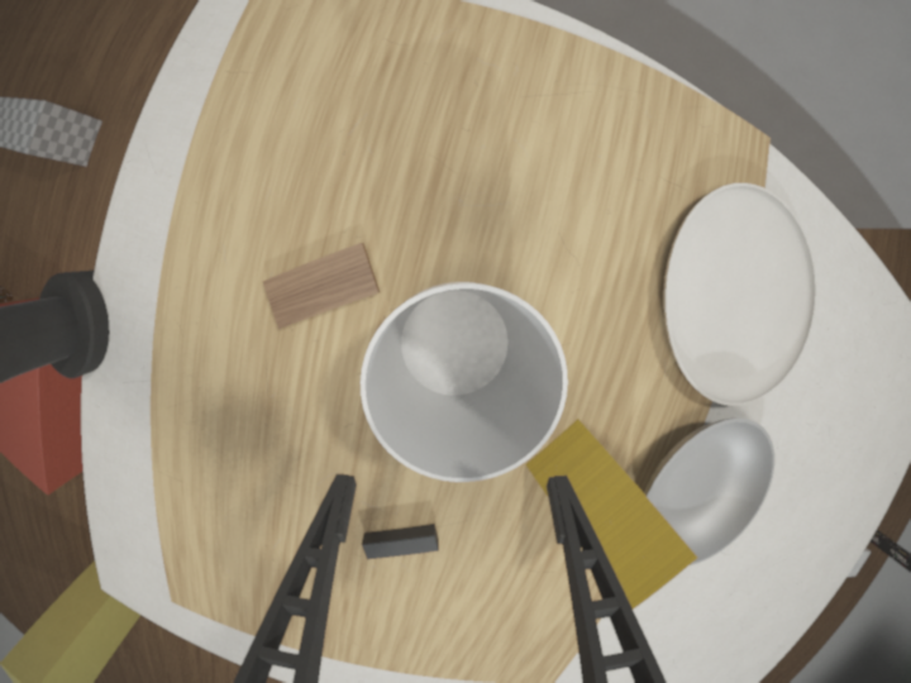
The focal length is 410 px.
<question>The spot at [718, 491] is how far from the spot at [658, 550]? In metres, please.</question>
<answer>0.155</answer>
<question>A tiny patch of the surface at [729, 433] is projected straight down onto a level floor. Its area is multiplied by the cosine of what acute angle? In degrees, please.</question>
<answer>40</answer>
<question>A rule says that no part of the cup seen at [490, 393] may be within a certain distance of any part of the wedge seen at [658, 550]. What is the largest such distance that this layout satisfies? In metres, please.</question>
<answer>0.063</answer>
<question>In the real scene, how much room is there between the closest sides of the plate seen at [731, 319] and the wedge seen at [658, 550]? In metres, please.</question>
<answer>0.078</answer>
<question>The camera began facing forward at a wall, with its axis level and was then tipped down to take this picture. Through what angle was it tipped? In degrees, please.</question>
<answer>79</answer>
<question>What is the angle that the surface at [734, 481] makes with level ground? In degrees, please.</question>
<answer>32</answer>
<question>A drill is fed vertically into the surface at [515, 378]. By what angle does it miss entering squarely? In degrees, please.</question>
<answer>84</answer>
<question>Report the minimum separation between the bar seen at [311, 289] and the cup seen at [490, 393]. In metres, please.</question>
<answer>0.021</answer>
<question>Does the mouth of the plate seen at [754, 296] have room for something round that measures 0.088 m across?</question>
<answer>Yep.</answer>
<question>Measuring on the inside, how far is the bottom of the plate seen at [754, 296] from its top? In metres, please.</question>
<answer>0.012</answer>
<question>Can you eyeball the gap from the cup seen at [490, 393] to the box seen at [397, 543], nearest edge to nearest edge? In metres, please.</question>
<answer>0.100</answer>
